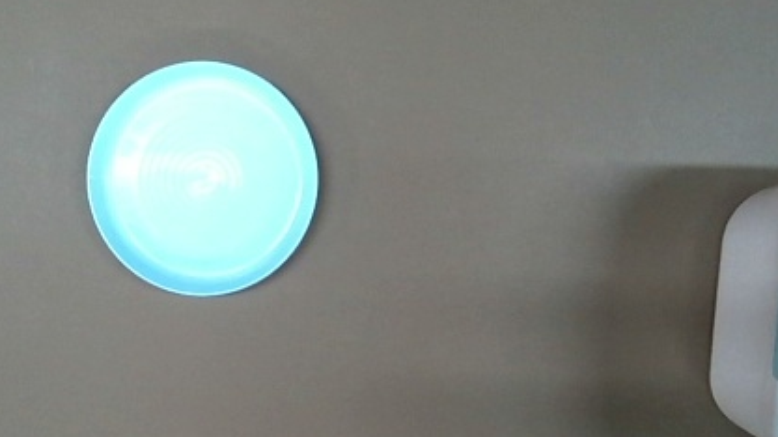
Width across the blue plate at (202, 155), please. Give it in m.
~0.184 m
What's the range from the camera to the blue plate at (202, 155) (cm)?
~58.4 cm
